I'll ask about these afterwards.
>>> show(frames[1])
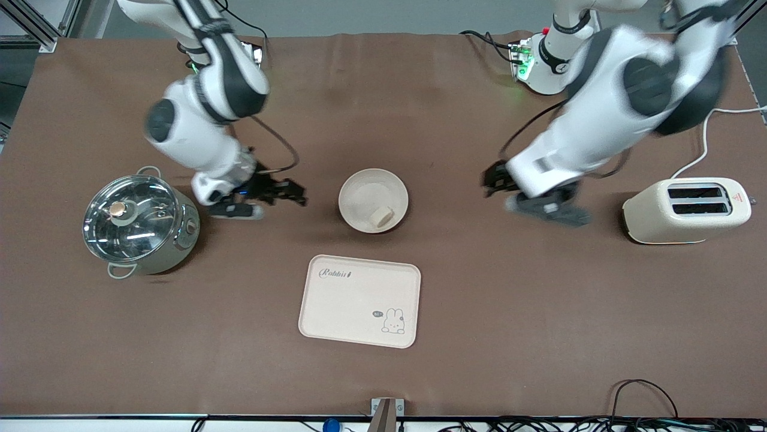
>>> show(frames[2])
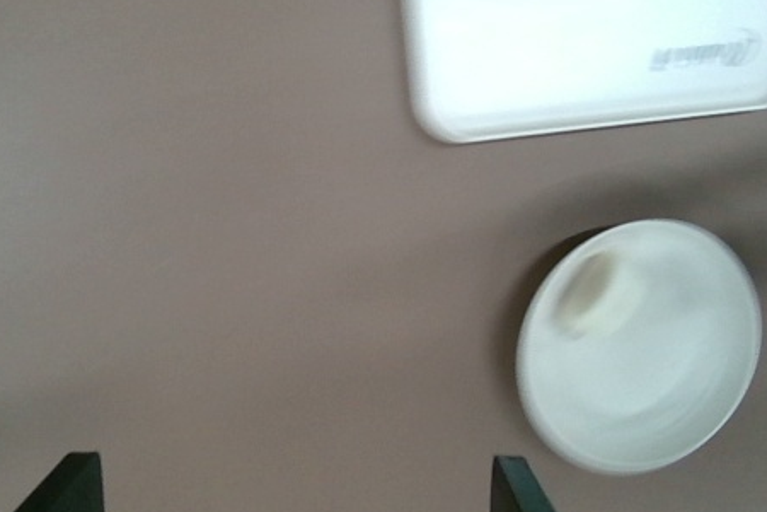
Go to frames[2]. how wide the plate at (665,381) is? 20.5 cm.
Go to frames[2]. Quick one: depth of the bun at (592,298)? 52.0 cm.
